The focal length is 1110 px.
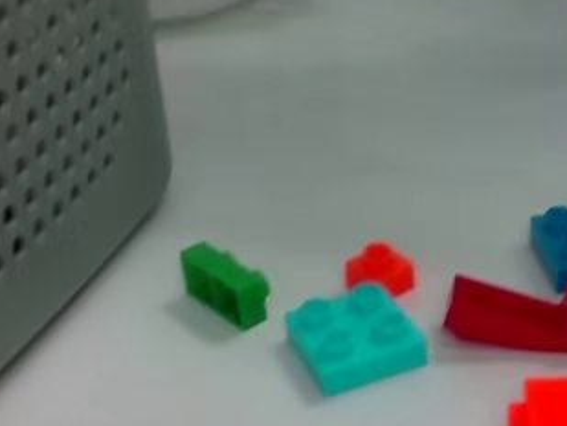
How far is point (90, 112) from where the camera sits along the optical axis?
34.4 cm

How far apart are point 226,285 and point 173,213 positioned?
7.8 cm

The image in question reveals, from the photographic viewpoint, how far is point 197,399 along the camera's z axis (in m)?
0.313

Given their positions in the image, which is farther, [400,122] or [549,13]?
[549,13]

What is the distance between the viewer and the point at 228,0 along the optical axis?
576 millimetres

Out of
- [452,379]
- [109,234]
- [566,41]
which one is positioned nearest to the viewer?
[452,379]

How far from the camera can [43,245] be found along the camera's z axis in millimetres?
328

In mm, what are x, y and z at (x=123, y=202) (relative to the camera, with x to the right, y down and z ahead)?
(-53, -3, 370)

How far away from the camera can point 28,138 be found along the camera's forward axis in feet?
1.038

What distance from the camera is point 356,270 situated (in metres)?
0.343

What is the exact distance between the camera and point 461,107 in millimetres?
451

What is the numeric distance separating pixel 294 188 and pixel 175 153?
6.1 centimetres

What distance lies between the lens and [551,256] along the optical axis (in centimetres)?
33.7

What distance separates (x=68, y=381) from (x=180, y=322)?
0.039 metres

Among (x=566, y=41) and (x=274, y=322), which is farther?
(x=566, y=41)

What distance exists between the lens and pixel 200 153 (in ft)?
1.457

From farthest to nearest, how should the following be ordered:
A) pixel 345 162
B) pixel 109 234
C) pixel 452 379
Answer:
pixel 345 162, pixel 109 234, pixel 452 379

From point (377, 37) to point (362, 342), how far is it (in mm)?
246

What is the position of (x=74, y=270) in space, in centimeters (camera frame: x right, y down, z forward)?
(-6.4, 1.8, 34.6)

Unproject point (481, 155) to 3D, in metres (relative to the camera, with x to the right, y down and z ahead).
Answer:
(0.074, -0.022, 0.415)

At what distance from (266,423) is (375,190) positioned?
127 mm

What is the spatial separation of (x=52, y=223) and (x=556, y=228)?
153 millimetres

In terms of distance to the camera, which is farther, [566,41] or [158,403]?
[566,41]
